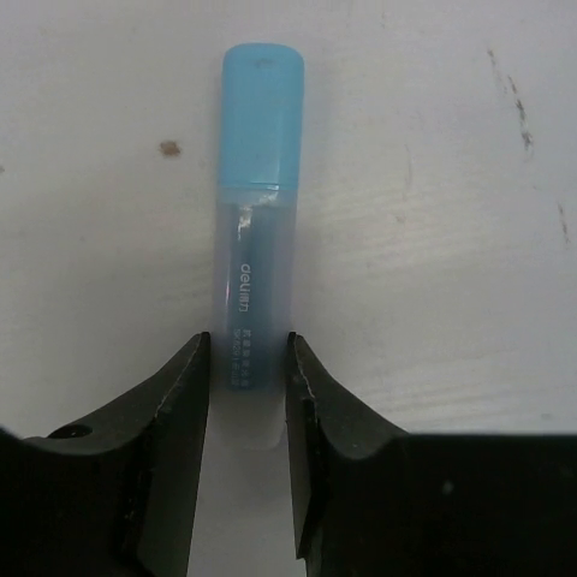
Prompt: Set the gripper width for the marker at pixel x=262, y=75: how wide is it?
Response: 2.2 cm.

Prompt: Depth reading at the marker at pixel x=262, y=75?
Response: 13.1 cm.

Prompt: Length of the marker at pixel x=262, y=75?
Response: 11.1 cm.

